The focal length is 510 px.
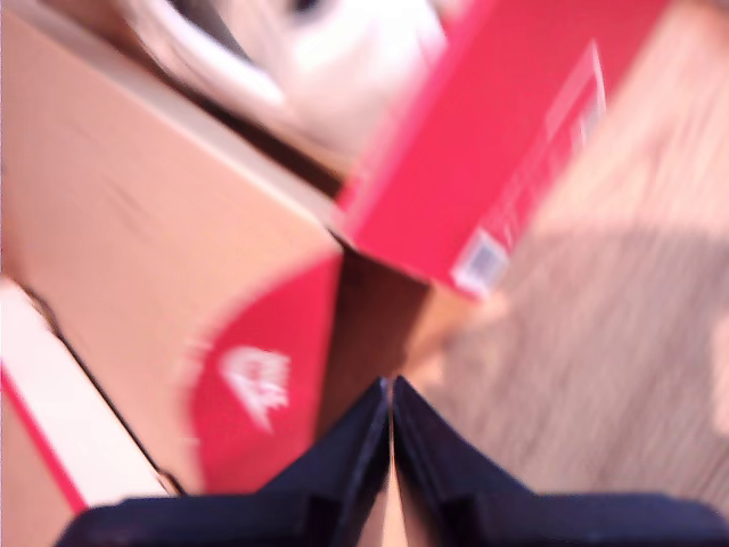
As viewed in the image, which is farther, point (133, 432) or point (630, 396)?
point (133, 432)

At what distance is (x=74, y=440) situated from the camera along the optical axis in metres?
0.295

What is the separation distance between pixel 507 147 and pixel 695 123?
90 mm

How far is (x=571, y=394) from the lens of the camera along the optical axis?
203 millimetres

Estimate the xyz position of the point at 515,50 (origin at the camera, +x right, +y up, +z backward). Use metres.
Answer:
(0.036, 0.062, -0.137)

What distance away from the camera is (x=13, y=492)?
1.240ft

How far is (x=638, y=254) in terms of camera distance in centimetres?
20.0

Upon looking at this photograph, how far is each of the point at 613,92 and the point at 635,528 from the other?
19.9 cm

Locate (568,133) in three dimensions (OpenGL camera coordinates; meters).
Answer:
(0.072, 0.056, -0.194)

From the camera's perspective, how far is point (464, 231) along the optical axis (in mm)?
169

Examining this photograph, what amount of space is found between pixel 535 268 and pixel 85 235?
223 mm

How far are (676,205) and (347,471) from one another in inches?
6.80

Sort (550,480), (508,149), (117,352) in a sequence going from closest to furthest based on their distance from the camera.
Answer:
(508,149), (550,480), (117,352)

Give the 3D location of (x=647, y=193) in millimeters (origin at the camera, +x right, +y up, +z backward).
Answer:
(105, 35, -202)

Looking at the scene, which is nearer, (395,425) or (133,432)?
(395,425)

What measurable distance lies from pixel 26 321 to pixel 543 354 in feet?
1.146

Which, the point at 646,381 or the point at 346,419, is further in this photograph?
the point at 646,381

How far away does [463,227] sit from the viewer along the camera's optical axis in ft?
0.546

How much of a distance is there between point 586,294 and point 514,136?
0.080 metres

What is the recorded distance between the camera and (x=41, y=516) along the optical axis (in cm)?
35.5

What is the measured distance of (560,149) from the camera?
19.7 centimetres

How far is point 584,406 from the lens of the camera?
20.0 centimetres

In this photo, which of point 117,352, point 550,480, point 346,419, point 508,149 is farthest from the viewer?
point 117,352
